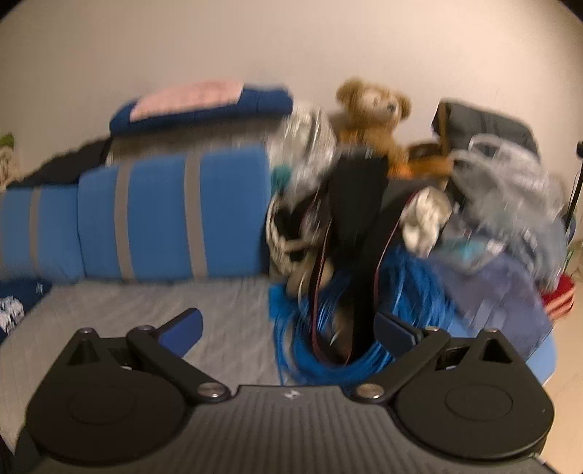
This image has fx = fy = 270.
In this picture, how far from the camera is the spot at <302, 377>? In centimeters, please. ~43.0 cm
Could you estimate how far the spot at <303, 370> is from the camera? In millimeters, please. ~438 mm
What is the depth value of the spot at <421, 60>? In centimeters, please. ~84.7 cm
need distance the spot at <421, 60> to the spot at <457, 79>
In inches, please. ~8.4 in
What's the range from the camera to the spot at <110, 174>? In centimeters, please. ~63.9 cm
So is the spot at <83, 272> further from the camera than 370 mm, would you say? yes
